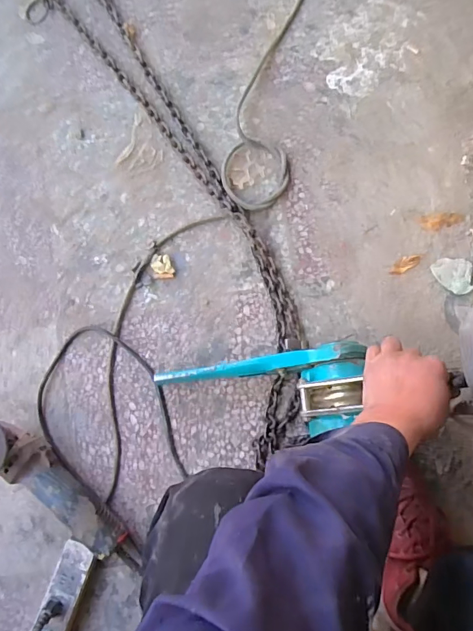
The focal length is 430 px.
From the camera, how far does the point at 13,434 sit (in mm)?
640

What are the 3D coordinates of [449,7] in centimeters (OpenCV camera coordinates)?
(34.9, -50.6, 76.0)

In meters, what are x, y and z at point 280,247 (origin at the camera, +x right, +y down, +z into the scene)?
(0.071, -0.109, 0.718)

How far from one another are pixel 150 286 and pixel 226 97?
1.144ft

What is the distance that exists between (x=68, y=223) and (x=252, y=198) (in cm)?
32.0

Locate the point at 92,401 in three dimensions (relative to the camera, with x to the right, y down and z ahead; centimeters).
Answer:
(-23.9, 14.3, 70.5)

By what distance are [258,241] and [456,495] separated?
0.486m

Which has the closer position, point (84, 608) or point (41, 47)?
point (84, 608)

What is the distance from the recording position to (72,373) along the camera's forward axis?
2.337ft

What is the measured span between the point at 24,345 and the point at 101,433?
0.200 metres

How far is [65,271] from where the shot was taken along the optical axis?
742 mm

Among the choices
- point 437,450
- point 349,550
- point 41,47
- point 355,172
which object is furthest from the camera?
point 41,47

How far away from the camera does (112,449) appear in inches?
27.10

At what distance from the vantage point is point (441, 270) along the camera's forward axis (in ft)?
2.262

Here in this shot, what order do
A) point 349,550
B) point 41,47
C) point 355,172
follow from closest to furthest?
1. point 349,550
2. point 355,172
3. point 41,47

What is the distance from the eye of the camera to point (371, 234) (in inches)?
27.97

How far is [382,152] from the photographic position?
0.729 m

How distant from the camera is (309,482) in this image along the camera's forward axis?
0.314 m

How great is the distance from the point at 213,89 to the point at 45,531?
797 millimetres

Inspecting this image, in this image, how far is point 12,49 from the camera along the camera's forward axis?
0.809 m

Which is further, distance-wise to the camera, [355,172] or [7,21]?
[7,21]

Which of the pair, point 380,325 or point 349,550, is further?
point 380,325

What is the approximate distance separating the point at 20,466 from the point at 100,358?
203mm
